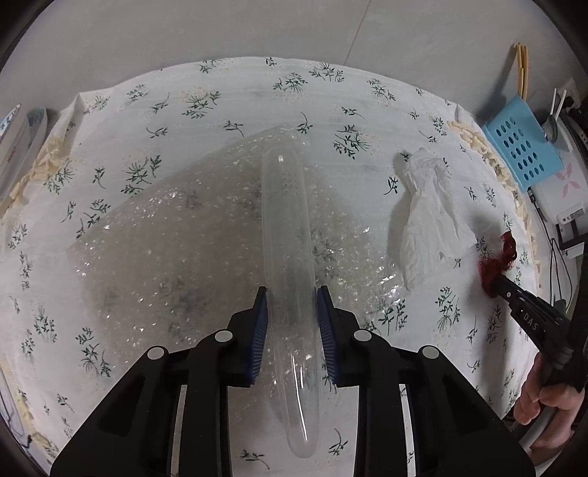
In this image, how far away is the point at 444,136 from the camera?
24.3 cm

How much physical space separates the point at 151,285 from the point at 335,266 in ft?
0.446

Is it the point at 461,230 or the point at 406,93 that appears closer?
the point at 461,230

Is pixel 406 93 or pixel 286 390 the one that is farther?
pixel 406 93

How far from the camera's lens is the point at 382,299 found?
0.162 meters

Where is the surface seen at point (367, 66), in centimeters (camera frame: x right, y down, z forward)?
(10.9, -25.0, 23.9)

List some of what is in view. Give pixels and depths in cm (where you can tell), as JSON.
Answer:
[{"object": "crumpled white tissue", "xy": [430, 220], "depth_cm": 16.7}, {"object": "floral tablecloth", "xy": [228, 103], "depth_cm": 19.3}, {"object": "clear plastic container", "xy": [287, 235]}]

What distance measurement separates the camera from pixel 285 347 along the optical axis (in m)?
0.138

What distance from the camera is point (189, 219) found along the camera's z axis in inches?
6.09

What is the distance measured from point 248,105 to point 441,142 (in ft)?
0.818

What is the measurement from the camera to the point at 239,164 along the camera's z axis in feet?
0.570

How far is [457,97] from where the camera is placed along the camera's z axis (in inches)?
10.57

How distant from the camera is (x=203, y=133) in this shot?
0.179m

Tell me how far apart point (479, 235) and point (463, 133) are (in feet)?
0.597

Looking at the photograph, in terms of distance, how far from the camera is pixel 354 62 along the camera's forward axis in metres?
0.234

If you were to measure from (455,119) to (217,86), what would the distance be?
0.367 m

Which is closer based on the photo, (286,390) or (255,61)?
(286,390)

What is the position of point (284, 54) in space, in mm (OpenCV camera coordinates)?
(-9, -241, 218)
